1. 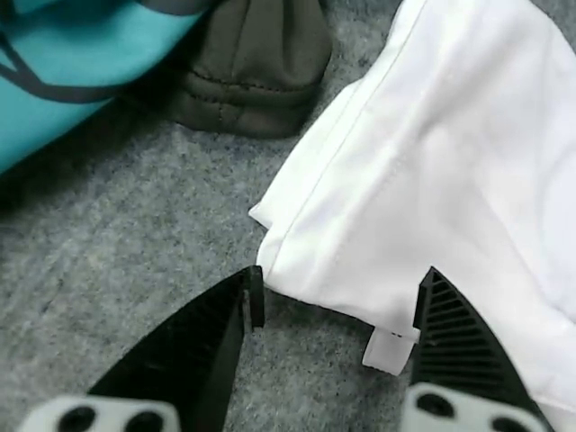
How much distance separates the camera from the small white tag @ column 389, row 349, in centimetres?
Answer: 15.7 cm
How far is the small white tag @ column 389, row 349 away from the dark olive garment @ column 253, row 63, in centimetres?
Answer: 11.4 cm
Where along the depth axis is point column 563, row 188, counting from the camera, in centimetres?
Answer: 16.0 cm
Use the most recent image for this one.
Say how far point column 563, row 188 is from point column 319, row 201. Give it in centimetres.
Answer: 10.2 cm
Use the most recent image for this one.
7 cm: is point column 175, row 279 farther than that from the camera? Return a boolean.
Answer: true
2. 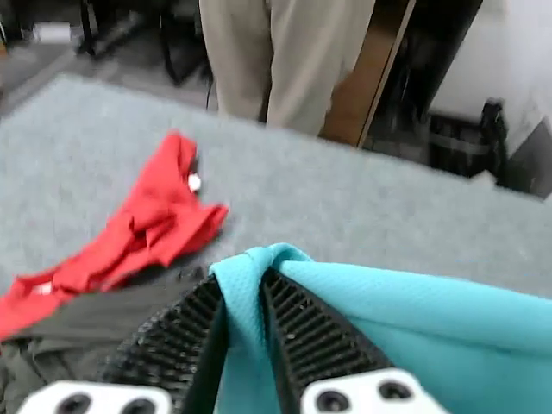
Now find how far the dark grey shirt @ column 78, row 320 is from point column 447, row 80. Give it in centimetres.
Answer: 144.8 cm
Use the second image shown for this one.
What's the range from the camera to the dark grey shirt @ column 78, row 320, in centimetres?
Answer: 36.3 cm
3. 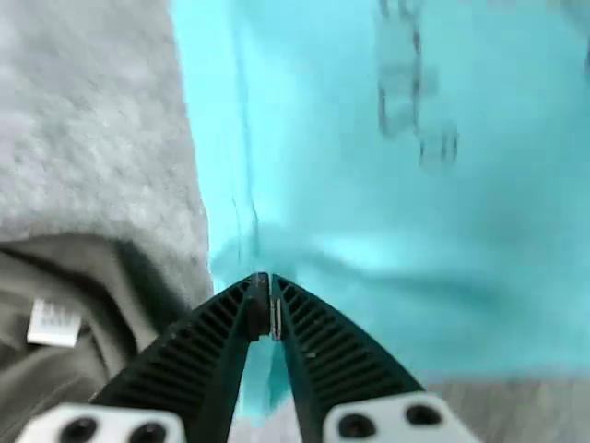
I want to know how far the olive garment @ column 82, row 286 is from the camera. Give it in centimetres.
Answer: 14.9 cm
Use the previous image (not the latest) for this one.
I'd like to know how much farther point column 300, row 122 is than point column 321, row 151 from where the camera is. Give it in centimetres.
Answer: 23.8 cm
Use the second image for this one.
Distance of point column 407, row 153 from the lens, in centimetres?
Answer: 149.3 cm
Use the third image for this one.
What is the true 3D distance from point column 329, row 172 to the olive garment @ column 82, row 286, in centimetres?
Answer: 9.5 cm
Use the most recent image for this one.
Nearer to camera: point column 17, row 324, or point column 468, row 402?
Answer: point column 17, row 324
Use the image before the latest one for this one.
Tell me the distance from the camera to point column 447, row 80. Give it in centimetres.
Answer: 142.0 cm
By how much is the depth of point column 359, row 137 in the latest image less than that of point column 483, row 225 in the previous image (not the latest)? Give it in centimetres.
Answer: 34.7 cm
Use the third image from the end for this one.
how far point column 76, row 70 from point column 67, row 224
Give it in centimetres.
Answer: 5.6 cm
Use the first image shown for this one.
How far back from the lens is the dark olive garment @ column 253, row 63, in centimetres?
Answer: 12.3 cm
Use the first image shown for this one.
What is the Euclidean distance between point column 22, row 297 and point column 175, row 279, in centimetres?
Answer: 5.0 cm
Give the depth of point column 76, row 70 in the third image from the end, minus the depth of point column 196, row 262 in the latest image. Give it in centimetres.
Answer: -5.4 cm
